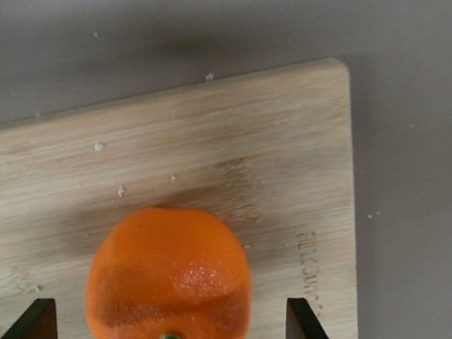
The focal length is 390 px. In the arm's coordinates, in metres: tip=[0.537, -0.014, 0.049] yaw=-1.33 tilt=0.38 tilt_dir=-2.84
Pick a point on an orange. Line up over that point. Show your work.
Orange: pixel (168, 300)
Where the gripper would land: (172, 306)
Gap right in the image: about 0.000 m
Gap up in the image: about 0.016 m
Image right, in the arm's axes = (cos(yaw), sin(yaw)) = (cos(-1.33), sin(-1.33)) = (0.238, -0.971)
Image up, in the arm's axes = (-sin(yaw), cos(yaw)) = (0.971, 0.238)
Move = gap right * image right + gap up * image up = 0.000 * (0.238, -0.971) + 0.016 * (0.971, 0.238) = (0.016, 0.004) m
Target = tip + move = (0.537, -0.014) + (0.016, 0.004) = (0.553, -0.010) m
Length of the move = sqrt(0.016^2 + 0.004^2) = 0.016 m
Already lined up (within 0.02 m)? 0.016 < 0.02, so yes
